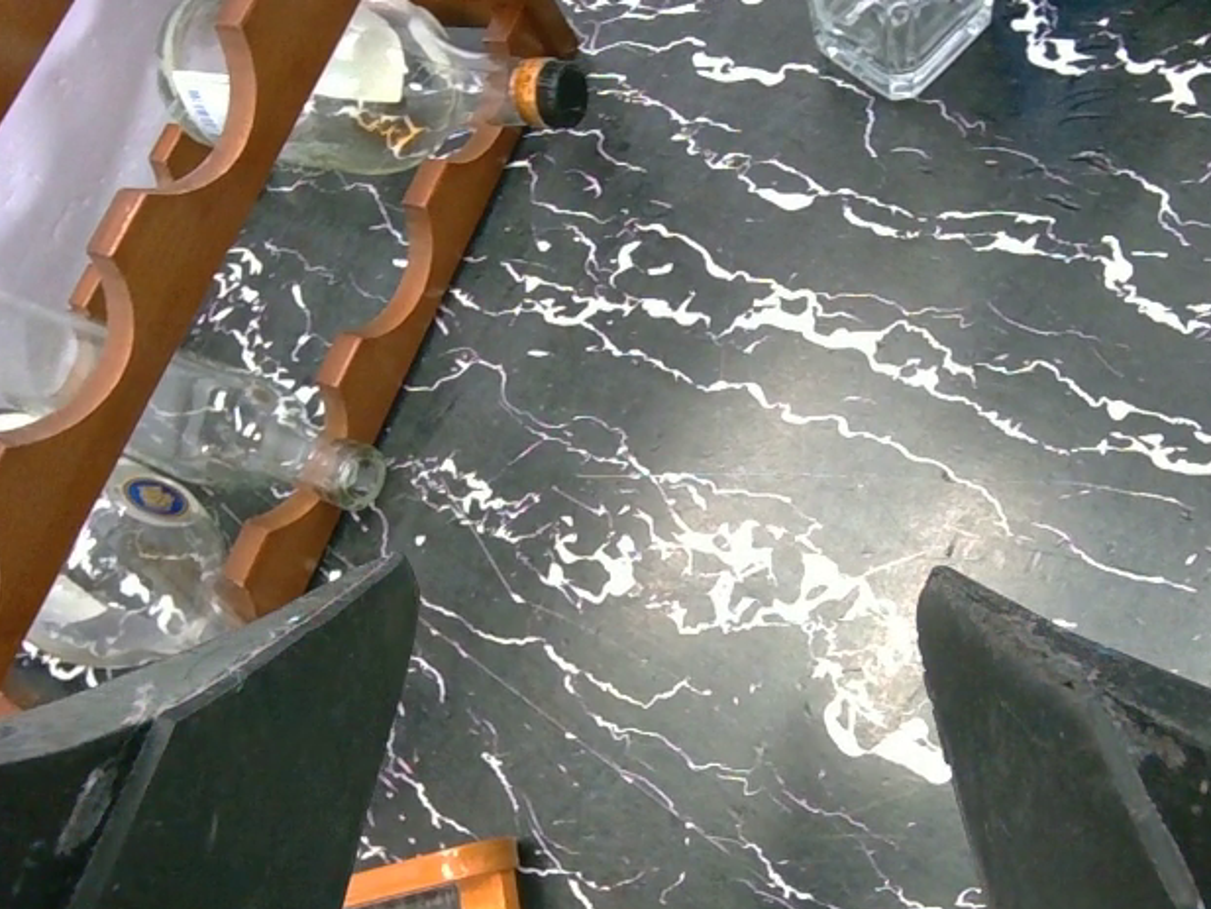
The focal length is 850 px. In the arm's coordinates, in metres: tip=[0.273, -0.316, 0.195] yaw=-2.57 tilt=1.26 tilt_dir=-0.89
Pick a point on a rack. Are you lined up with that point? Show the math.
Rack: pixel (154, 258)
Where the gripper would land if lowered straight down: (829, 692)
Offset right in the picture ≈ -0.204 m
Offset up in the picture ≈ 0.142 m
Picture right, in the arm's axes = (cos(yaw), sin(yaw)) = (cos(-2.57), sin(-2.57)) = (-0.841, -0.541)
Picture up, in the arm's axes = (-sin(yaw), cos(yaw)) = (0.541, -0.841)
Move = offset right * picture right + offset up * picture up = -0.204 * (-0.841, -0.541) + 0.142 * (0.541, -0.841) = (0.248, -0.009) m
Target = tip + move = (0.273, -0.316) + (0.248, -0.009) = (0.521, -0.325) m
Distance to move = sqrt(0.248^2 + (-0.009)^2) = 0.248 m
Lined up (within 0.02 m)? 0.248 >= 0.02, so no
